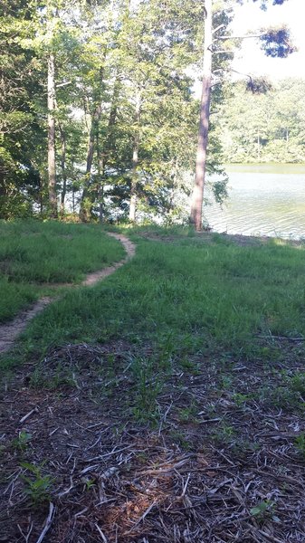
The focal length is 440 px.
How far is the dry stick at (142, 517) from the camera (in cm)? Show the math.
Opposite edges: (156, 502), (128, 533)
Physical size ≈ 22.0 cm
Size in pixels = √((156 - 128)² + (533 - 502)²) = 42 px
Distance from the camera = focal length × physical size / size in pixels = 440 × 22.0 / 42 = 230.5 cm
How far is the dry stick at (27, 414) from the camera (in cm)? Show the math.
Opposite edges: (19, 423), (37, 407)
Physical size ≈ 17.8 cm
Size in pixels = √((37 - 19)² + (423 - 407)²) = 24 px
Distance from the camera = focal length × physical size / size in pixels = 440 × 17.8 / 24 = 326.3 cm
